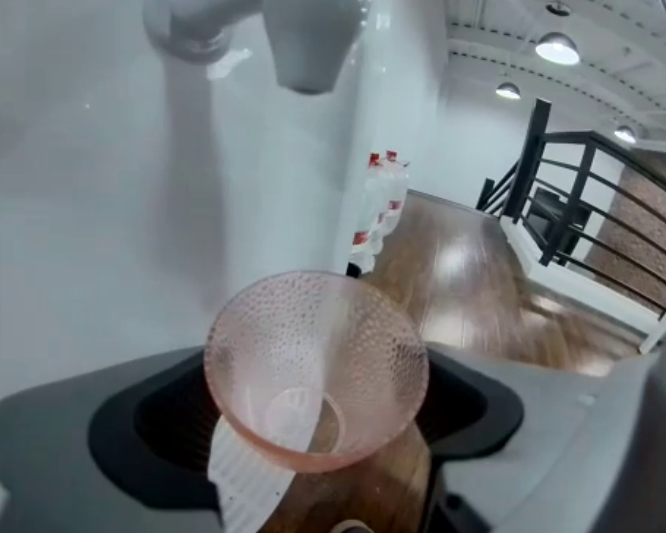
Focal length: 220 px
Where along the depth axis is the point at 312,337, counting from the camera, in millimetres? Number only.
Answer:
107
From the camera's viewpoint, is the point at 455,377 closer in than the point at 313,292?
Answer:
yes
Distance of the point at 390,409 from the lens, in millimetres? Number only.
Answer:
87
Estimate how far the point at 312,337 lies from the point at 390,409 in the physical scene. Measure in millimetres. Number only.
Answer:
48
I need to know if the point at 373,358 is closer than 200 millimeters to the camera.
Answer:
yes
how far between the point at 455,377 and the point at 313,292
Measure in millimetres. Number only.
Answer:
67
